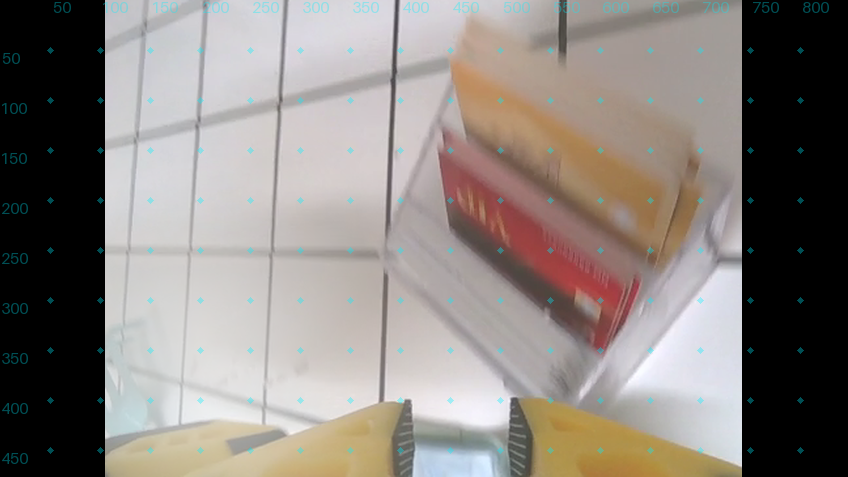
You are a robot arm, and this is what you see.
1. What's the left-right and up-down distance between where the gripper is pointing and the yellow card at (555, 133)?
3.0 cm right, then 3.0 cm up.
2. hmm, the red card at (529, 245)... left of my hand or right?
Right.
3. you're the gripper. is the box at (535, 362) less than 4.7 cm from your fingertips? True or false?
False.
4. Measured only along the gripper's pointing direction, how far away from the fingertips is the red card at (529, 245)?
9.3 cm.
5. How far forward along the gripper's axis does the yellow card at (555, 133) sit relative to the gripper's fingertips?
8.6 cm.
